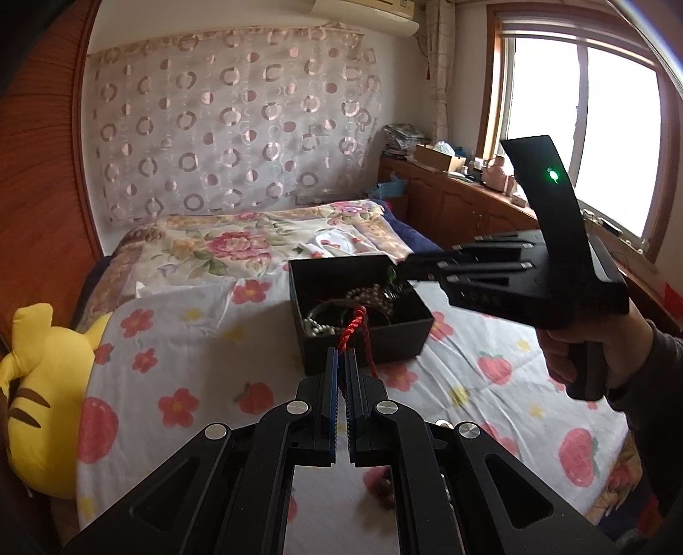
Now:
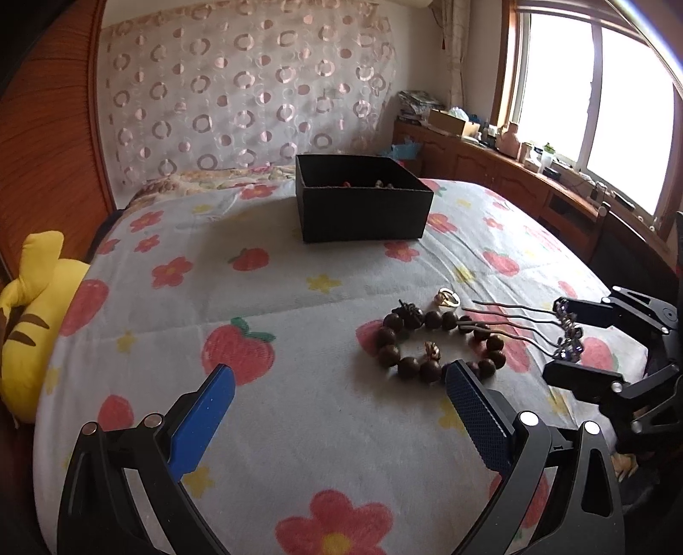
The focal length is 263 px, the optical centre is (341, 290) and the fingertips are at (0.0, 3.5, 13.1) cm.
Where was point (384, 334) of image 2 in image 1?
[383, 486]
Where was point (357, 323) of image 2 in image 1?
[363, 471]
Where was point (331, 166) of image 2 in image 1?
[326, 270]
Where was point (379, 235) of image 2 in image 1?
[379, 360]
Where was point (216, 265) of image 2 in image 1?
[222, 404]
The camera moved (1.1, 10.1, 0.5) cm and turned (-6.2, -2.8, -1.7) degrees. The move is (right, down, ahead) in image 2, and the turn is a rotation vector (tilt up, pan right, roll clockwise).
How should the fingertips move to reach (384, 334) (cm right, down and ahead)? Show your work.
Same point in image 1: (383, 486)
Lens distortion: too large to triangulate
Depth by eye: about 16.4 cm
Right of the camera = (x - centre x) * depth / focal length = (384 - 341) * 16.4 / 263 = 2.7 cm
Down from the camera = (y - centre y) * depth / focal length = (334 - 290) * 16.4 / 263 = 2.7 cm
Offset = (right, down, depth) - fingertips = (2.7, 2.7, 16.4) - (0.0, 3.5, 13.1) = (2.7, -0.8, 3.3) cm
Is that point where the fingertips would close? no
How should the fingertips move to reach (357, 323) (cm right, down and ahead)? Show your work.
Same point in image 1: (363, 471)
Lens distortion: too large to triangulate
Depth by eye: about 18.1 cm
Right of the camera = (x - centre x) * depth / focal length = (357 - 341) * 18.1 / 263 = 1.1 cm
Down from the camera = (y - centre y) * depth / focal length = (323 - 290) * 18.1 / 263 = 2.3 cm
Offset = (right, down, depth) - fingertips = (1.1, 2.3, 18.1) - (0.0, 3.5, 13.1) = (1.1, -1.2, 5.0) cm
Is that point where the fingertips would close? no
